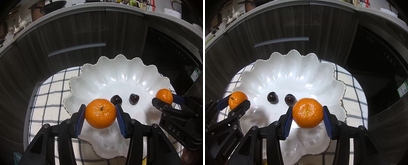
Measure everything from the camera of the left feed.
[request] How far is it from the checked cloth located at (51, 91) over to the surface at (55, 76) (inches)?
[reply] 3.2 in
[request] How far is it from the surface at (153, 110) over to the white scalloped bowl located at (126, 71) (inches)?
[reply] 6.2 in
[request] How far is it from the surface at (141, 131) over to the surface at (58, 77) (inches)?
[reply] 13.2 in
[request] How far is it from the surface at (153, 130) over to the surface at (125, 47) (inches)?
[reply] 30.9 in
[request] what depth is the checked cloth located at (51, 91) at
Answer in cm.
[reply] 25.0 cm
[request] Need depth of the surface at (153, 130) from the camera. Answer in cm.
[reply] 5.5 cm
